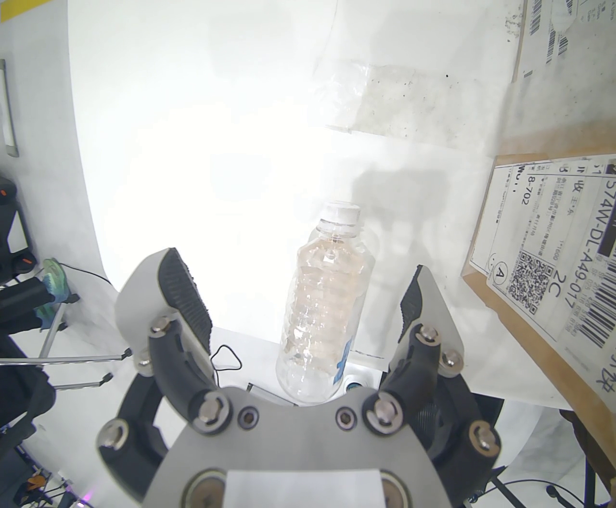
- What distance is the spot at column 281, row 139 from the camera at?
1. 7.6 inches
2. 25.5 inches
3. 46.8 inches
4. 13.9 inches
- 1
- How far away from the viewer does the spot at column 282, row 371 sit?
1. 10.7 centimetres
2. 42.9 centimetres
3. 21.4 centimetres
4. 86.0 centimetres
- 3
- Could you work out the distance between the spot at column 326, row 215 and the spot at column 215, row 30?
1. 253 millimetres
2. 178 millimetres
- 2
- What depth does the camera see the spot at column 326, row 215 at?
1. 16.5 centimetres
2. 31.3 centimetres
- 1
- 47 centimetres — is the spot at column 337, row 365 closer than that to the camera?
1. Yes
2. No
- 1
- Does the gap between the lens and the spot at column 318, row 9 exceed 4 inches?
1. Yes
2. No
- 1
